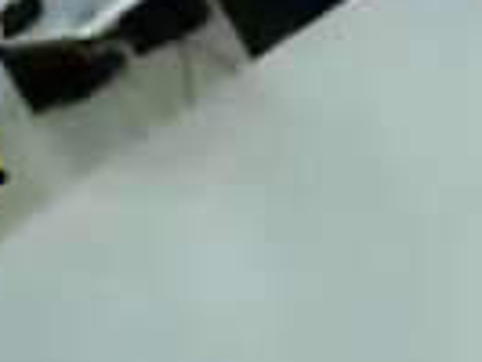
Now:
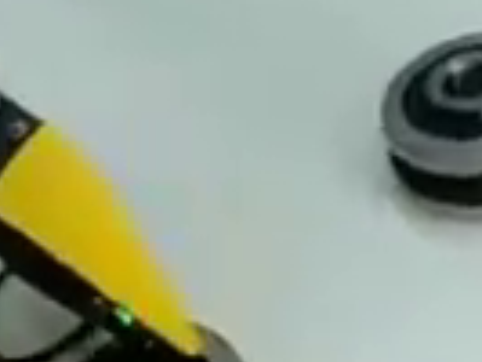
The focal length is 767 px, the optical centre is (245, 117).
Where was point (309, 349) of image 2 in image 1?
out of view
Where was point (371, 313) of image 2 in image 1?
out of view
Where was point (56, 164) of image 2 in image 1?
out of view
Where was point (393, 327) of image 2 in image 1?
out of view
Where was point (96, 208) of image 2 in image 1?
out of view
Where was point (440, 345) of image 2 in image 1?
out of view
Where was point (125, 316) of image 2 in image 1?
out of view
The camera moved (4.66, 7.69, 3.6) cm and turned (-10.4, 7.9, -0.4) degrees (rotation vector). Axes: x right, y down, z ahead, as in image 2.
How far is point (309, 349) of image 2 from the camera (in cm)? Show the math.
Same point in image 1: out of view, so can't triangulate
Depth ≈ 14.6 cm
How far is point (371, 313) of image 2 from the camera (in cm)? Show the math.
Same point in image 1: out of view, so can't triangulate
Depth ≈ 14.7 cm
